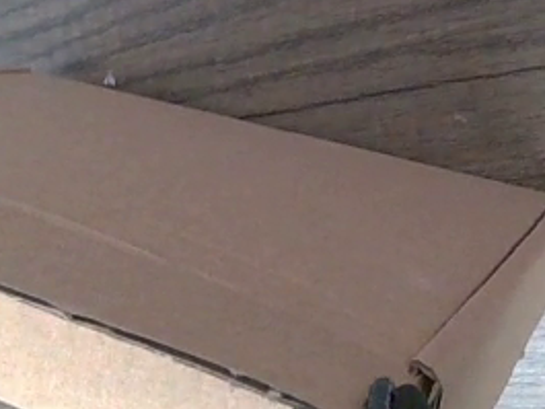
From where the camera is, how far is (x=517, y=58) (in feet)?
0.715

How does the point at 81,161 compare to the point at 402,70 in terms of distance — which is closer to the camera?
the point at 81,161

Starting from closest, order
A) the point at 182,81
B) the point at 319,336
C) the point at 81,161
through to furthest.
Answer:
the point at 319,336, the point at 81,161, the point at 182,81

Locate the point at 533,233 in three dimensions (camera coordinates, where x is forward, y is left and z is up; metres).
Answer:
(0.180, -0.060, -0.007)

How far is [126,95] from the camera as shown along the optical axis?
287mm

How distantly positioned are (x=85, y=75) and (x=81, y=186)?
14.8cm

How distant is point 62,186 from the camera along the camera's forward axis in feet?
0.535

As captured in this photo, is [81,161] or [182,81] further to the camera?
[182,81]

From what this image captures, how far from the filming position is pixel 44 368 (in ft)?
0.374

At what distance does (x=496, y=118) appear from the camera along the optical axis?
0.225 meters

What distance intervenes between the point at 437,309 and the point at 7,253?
0.066 metres

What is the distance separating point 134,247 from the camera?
134 millimetres

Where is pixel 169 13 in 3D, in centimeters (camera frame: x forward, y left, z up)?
(27.7, 3.5, 6.6)

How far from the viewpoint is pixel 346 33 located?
0.243 m

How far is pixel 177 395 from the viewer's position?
102 mm

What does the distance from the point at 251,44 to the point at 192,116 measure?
1.20 inches

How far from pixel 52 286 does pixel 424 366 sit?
0.052 metres

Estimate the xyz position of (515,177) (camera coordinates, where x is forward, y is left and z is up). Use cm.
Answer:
(22.6, -7.0, 0.8)

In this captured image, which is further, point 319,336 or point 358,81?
point 358,81

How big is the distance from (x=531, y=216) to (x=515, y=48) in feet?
0.174

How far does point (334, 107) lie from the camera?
0.252 m

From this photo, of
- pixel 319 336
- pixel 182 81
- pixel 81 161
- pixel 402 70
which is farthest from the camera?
pixel 182 81

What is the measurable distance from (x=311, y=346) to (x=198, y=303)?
0.019 meters
